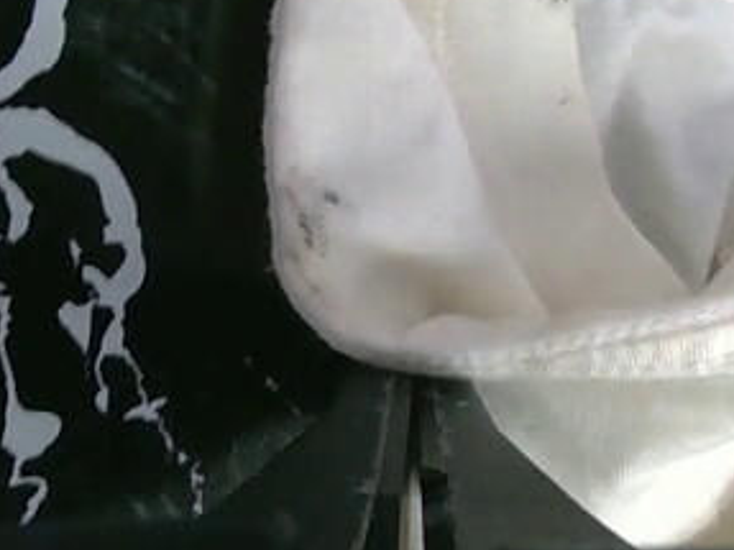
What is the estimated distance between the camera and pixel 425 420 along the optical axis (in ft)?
0.378

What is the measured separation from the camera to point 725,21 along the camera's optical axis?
6.40 inches

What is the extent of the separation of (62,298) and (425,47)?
5.6 centimetres

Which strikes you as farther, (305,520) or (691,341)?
(691,341)

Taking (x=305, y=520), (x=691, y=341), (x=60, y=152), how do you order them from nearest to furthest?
(x=305, y=520), (x=60, y=152), (x=691, y=341)

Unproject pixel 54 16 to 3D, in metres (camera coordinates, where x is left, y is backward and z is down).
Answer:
(0.036, -0.117, -0.030)

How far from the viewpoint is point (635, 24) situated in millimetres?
155

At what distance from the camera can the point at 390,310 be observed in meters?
0.132

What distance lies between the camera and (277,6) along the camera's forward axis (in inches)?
4.95

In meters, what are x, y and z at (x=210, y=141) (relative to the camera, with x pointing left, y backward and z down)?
(0.020, -0.131, -0.017)

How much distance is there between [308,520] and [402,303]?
0.054 m

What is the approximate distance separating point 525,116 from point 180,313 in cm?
5.7

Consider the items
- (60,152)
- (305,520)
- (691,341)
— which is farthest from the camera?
(691,341)

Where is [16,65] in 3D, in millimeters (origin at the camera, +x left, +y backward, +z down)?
(40, -117, -24)

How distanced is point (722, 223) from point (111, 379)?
0.105 m

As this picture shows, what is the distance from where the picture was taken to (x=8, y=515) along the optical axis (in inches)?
5.18

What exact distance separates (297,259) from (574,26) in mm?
57

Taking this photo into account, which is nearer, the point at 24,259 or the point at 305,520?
the point at 305,520

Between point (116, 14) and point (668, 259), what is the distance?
0.316 ft

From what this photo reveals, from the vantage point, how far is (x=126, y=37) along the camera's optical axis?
12.2 cm

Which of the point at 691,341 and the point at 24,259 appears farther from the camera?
the point at 691,341

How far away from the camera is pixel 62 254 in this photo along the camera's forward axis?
12.6 cm

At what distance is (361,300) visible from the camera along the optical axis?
13.0 cm
